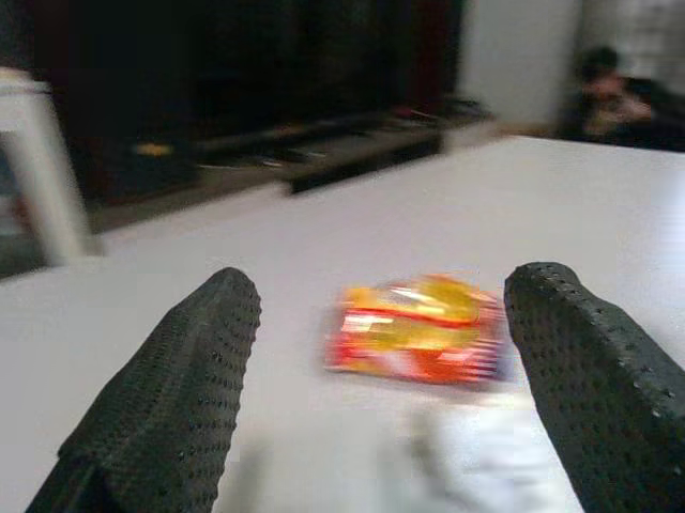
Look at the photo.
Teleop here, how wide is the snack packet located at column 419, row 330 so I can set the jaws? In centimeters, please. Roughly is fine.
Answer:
Around 10 centimeters, I'd say.
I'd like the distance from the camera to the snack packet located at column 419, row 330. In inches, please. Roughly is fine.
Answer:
Somewhere near 10 inches.
